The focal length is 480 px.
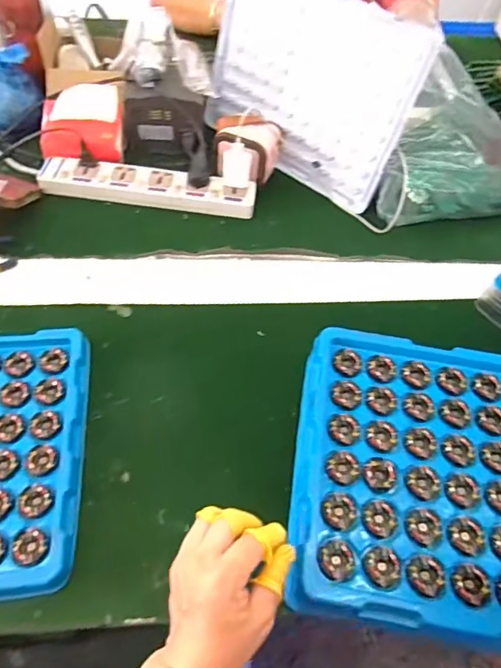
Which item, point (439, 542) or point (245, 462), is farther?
point (245, 462)

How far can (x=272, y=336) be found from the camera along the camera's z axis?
61.6 cm

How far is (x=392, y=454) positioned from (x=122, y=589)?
28.4 cm

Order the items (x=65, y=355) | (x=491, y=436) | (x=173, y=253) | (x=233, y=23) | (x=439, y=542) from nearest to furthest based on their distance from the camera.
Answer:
1. (x=439, y=542)
2. (x=491, y=436)
3. (x=65, y=355)
4. (x=173, y=253)
5. (x=233, y=23)

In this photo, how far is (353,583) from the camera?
412 mm

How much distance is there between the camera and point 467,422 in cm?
50.0

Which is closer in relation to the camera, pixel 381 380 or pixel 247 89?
pixel 381 380

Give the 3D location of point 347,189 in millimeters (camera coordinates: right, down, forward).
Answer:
(152, -227, 752)

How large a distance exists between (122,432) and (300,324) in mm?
255

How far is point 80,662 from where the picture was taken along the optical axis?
1.018m

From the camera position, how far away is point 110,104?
0.721m

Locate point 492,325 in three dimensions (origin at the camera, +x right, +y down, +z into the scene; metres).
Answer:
(0.326, -0.012, 0.655)

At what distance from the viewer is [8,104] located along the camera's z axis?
76.0cm

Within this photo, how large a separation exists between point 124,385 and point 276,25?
1.872 feet

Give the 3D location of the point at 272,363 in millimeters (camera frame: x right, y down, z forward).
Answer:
(27, 36, 599)

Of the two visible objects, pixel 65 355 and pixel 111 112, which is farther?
pixel 111 112

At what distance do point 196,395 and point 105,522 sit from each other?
0.164m

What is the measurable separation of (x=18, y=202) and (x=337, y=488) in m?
0.546

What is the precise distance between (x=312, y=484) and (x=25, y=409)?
31.3cm

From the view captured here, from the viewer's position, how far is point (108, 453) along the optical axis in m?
0.516

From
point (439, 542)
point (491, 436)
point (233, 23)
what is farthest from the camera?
point (233, 23)

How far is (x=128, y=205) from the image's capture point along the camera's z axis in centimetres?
70.9

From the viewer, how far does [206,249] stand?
0.687 m
